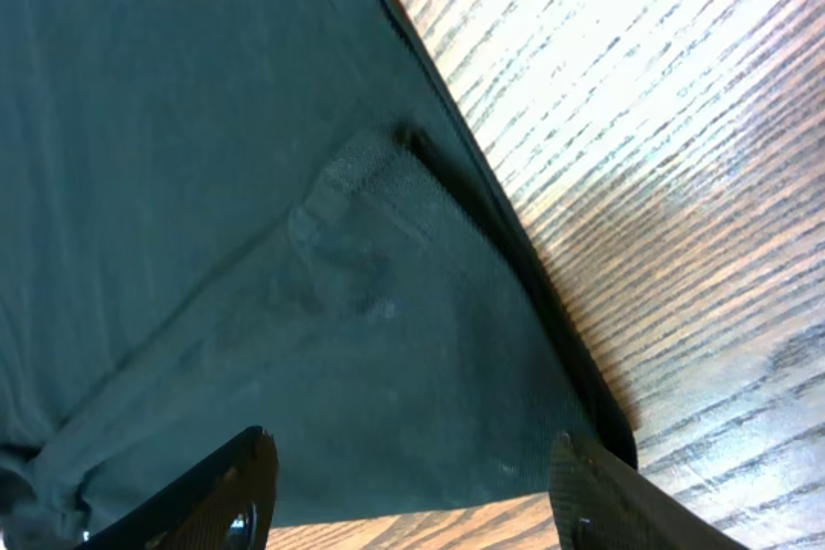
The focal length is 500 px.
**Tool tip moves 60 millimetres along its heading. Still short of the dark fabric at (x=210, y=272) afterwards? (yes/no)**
yes

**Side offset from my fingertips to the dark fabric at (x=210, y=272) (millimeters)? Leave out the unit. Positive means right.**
-88

